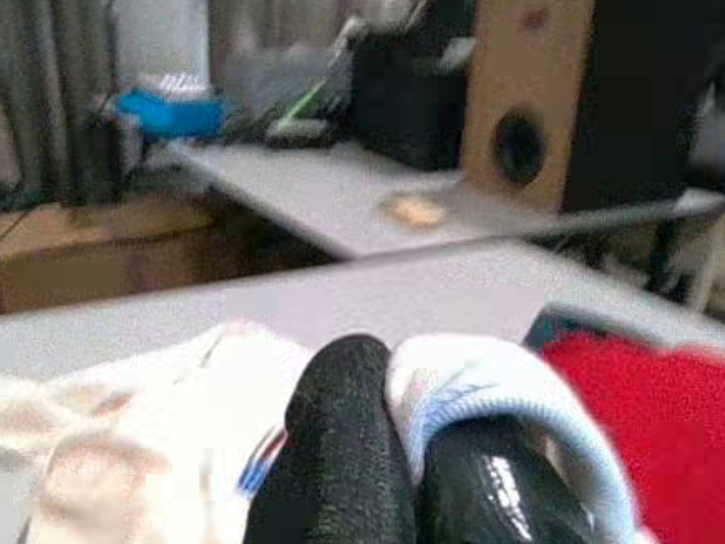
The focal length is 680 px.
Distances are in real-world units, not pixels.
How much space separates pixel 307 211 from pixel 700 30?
0.56m

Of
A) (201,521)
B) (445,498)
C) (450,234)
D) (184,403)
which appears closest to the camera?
(445,498)

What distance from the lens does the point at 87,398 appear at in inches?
17.17

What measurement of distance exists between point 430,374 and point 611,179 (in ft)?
3.06

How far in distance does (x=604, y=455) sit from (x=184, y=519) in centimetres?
25.6

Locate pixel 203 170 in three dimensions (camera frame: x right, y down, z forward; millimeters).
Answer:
(-262, -166, 1117)

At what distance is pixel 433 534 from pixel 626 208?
0.98 metres

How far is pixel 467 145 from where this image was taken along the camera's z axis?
1.06 m

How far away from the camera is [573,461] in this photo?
0.07 meters

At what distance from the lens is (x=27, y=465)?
0.38 metres

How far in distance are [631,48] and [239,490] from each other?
2.572 feet

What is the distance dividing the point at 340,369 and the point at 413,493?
0.02 m

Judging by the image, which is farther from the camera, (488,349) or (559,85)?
(559,85)

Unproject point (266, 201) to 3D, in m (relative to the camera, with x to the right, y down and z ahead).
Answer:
(-0.133, -0.096, 0.942)

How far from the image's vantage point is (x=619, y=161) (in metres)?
0.93

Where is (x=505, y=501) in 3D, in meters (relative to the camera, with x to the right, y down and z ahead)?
(0.013, 0.020, 0.060)

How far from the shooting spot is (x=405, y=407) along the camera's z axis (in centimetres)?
6.9

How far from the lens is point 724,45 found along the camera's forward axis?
931 mm

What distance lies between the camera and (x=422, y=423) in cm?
6.8

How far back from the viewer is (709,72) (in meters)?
0.94

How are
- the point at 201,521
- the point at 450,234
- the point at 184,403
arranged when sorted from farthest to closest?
the point at 450,234 > the point at 184,403 > the point at 201,521

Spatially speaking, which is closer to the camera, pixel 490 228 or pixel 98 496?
pixel 98 496

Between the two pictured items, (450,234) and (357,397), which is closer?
(357,397)
